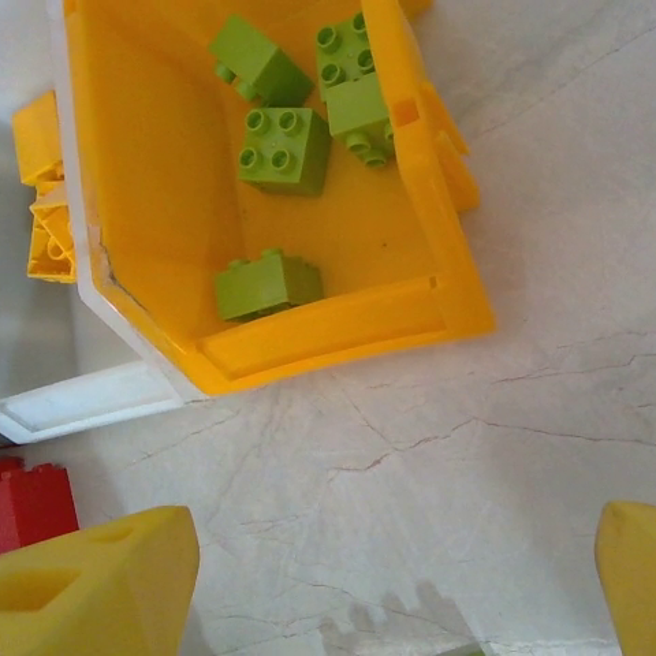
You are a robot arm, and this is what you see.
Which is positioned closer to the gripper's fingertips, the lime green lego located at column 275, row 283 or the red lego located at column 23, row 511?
The lime green lego.

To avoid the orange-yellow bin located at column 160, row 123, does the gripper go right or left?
Right.

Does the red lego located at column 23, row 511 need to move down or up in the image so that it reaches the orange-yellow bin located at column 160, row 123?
Up.

